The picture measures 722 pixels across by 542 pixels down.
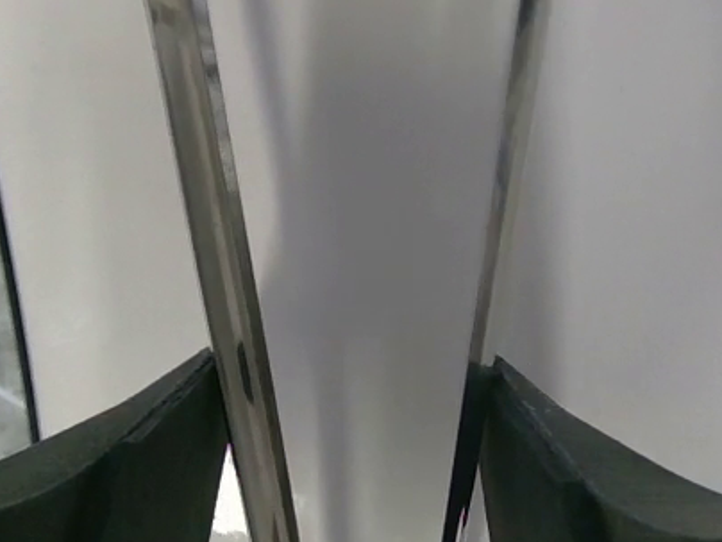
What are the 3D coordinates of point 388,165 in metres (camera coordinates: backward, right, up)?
(-0.154, 0.006, 0.023)

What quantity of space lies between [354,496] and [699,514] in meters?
0.11

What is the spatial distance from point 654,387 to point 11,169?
15.4 centimetres

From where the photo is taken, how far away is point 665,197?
5.66 inches

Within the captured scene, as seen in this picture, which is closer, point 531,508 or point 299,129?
point 531,508

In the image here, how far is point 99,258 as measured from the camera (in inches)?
6.55

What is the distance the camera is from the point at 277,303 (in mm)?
162

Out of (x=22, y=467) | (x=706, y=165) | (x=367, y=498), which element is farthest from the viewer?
(x=367, y=498)

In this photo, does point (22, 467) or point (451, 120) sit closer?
point (22, 467)

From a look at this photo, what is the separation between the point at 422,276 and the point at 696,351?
61mm

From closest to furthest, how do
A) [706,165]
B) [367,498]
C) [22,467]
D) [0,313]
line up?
[22,467], [706,165], [367,498], [0,313]

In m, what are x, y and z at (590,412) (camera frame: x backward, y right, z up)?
(-0.152, 0.051, -0.031)

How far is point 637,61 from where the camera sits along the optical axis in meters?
0.14

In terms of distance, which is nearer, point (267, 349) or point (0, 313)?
point (267, 349)

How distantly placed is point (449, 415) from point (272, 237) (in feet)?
0.19

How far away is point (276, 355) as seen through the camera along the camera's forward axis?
0.16 meters

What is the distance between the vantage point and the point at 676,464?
0.490 feet

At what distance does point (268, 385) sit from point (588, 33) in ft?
0.33

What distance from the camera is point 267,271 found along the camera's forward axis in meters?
0.16

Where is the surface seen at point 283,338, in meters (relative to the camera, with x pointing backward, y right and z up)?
(-0.163, -0.018, -0.016)

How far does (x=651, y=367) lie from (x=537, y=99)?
6.2 cm

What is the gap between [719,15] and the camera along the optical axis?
0.446 feet

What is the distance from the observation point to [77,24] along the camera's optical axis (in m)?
0.16
